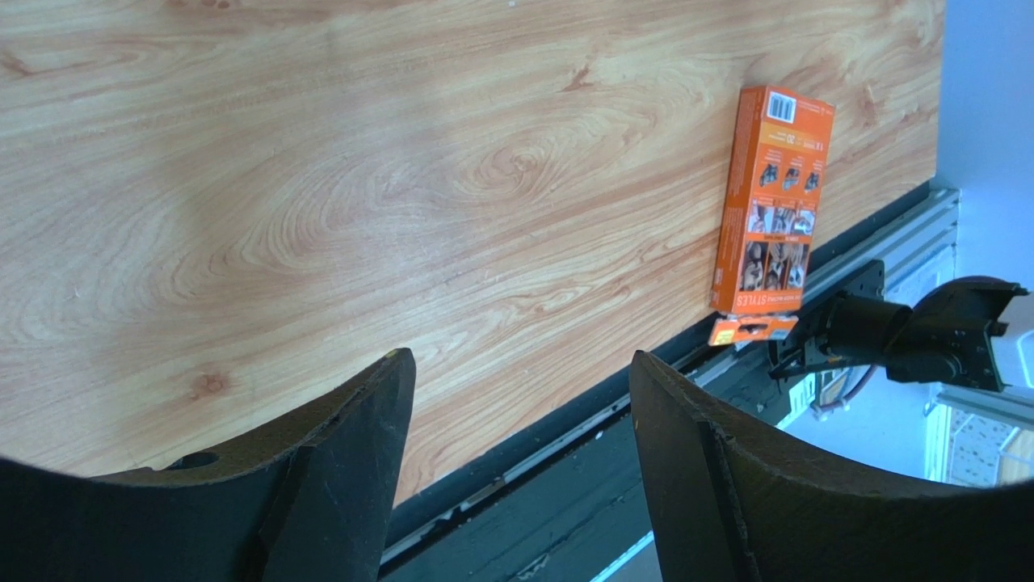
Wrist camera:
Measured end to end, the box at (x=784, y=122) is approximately 20.4 centimeters.
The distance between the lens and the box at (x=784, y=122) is 40.1 centimeters.
